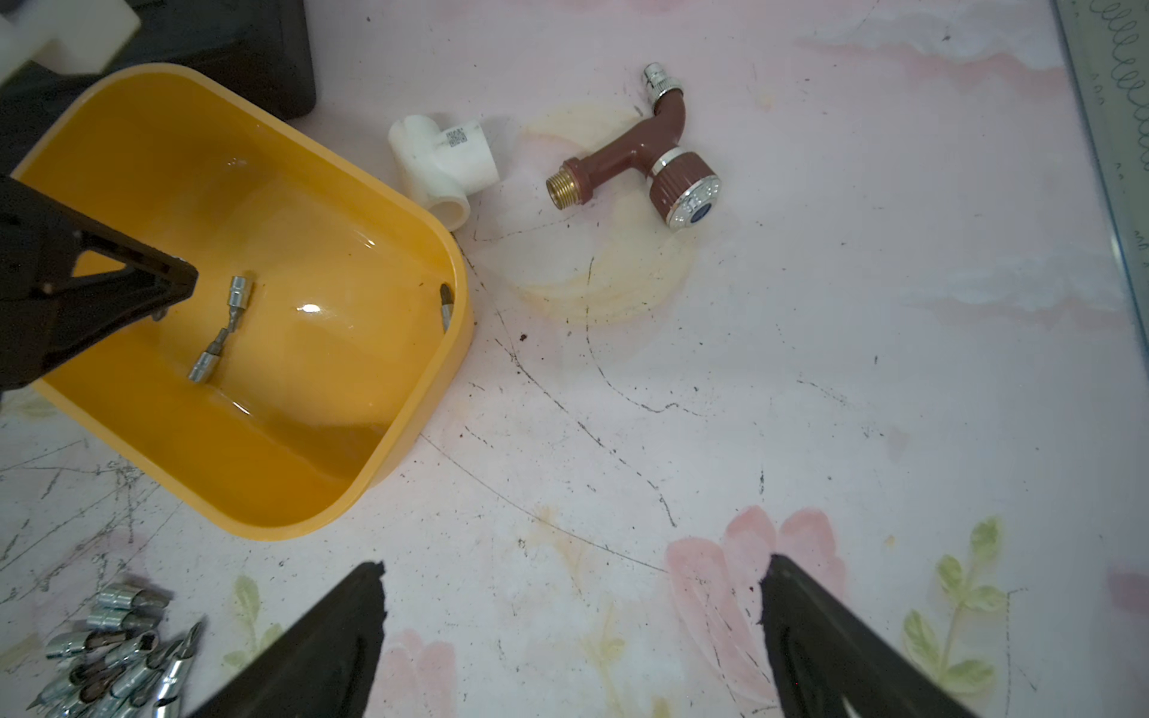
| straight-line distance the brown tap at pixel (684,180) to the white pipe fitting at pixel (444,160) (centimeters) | 14.2 |
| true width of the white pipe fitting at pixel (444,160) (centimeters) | 5.5 |
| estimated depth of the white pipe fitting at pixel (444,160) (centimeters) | 24.1 |
